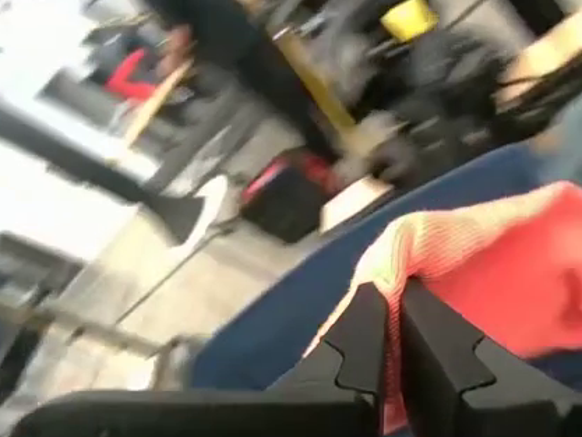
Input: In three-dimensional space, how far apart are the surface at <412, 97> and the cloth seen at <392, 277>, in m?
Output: approximately 0.35 meters
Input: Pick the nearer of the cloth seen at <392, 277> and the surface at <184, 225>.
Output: the cloth seen at <392, 277>
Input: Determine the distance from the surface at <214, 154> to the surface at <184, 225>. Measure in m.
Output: approximately 1.28 meters
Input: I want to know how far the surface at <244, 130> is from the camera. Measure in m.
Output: approximately 3.08 meters
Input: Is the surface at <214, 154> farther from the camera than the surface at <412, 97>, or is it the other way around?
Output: the surface at <214, 154>
